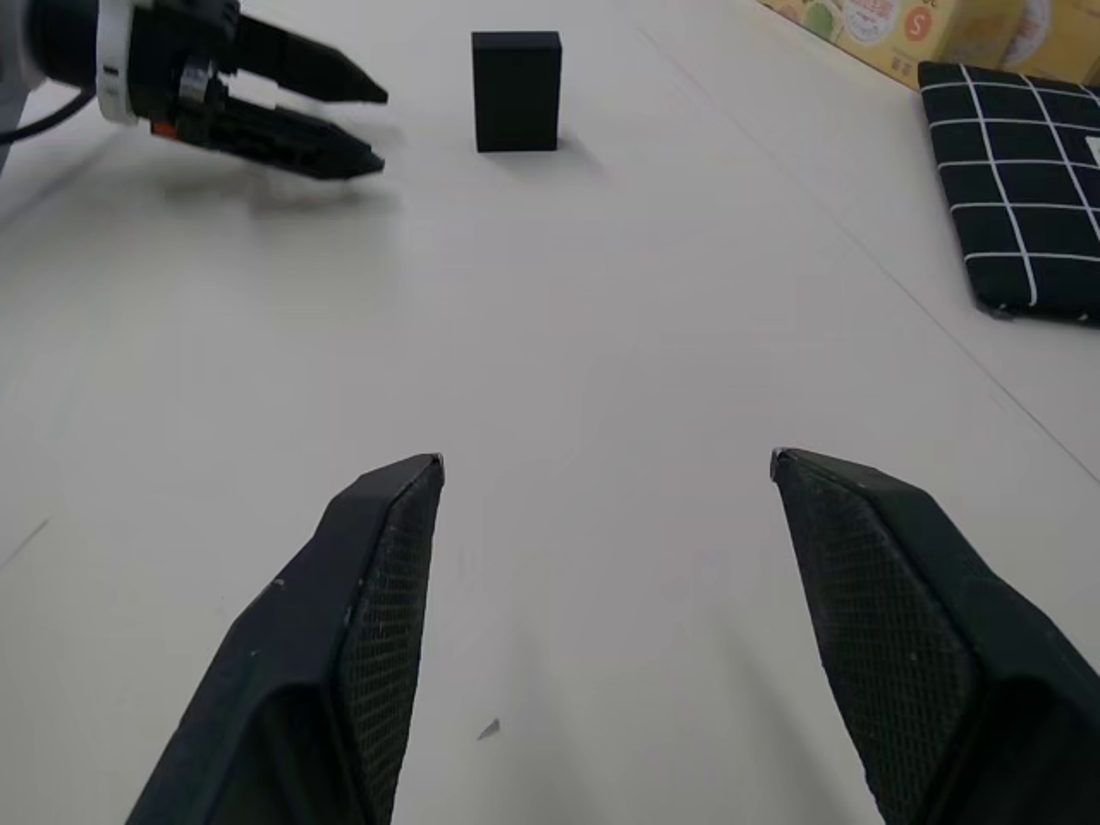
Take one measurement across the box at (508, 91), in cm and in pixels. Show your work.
True size: about 4.6 cm
Opposite edges: (473, 91), (559, 91)
Apparent size = 559 - 473 = 86 px
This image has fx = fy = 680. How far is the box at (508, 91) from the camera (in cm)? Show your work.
Distance = focal length * true size / apparent size = 680 * 4.6 / 86 = 36.4 cm
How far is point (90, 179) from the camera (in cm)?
34.4
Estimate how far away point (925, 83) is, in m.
0.444
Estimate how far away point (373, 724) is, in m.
0.066
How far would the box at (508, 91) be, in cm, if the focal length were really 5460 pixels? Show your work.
Distance = focal length * true size / apparent size = 5460 * 4.6 / 86 = 292.0 cm
